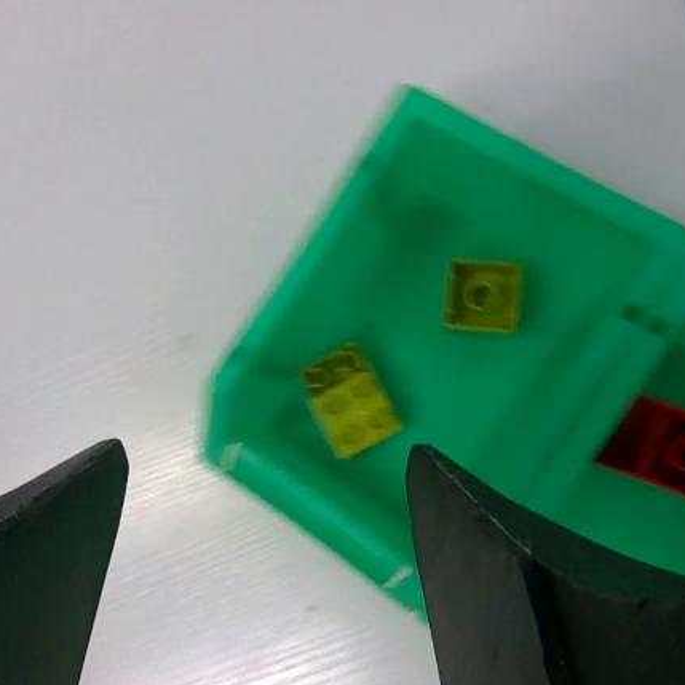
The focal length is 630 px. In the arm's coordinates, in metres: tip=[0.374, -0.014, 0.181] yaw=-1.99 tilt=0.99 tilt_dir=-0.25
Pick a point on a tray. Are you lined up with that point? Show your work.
Tray: at (305, 497)
Where the gripper would land if lowered straight down: (353, 451)
Offset right in the picture: about -0.017 m
Offset up in the picture: about -0.020 m
Picture right, in the arm's axes = (cos(yaw), sin(yaw)) = (cos(-1.99), sin(-1.99)) = (-0.407, -0.913)
Picture up, in the arm's axes = (-sin(yaw), cos(yaw)) = (0.913, -0.407)
Move = offset right * picture right + offset up * picture up = -0.017 * (-0.407, -0.913) + (-0.020) * (0.913, -0.407) = (-0.011, 0.024) m
Goal = tip + move = (0.374, -0.014) + (-0.011, 0.024) = (0.363, 0.010) m
Distance to move = sqrt((-0.011)^2 + 0.024^2) = 0.026 m
Lined up (within 0.02 m)? 0.026 >= 0.02, so no
